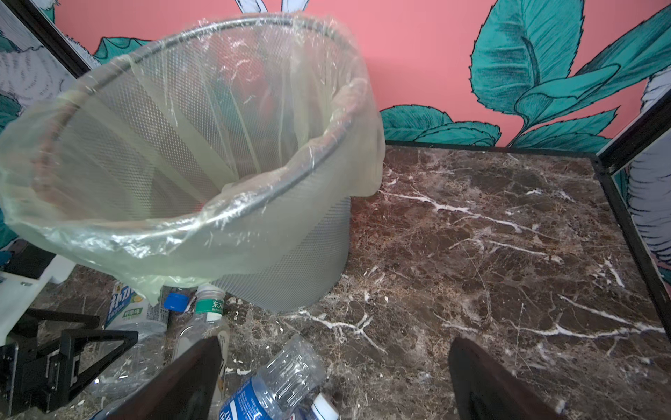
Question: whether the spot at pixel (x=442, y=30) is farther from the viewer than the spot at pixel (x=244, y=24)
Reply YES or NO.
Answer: YES

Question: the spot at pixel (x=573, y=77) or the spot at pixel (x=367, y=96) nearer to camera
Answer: spot at pixel (x=367, y=96)

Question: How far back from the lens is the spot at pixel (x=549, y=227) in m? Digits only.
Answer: 0.397

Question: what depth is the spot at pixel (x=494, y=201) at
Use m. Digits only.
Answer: 0.432

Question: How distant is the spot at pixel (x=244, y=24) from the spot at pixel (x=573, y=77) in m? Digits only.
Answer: 0.524

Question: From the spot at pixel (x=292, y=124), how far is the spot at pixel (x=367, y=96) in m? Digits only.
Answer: 0.188

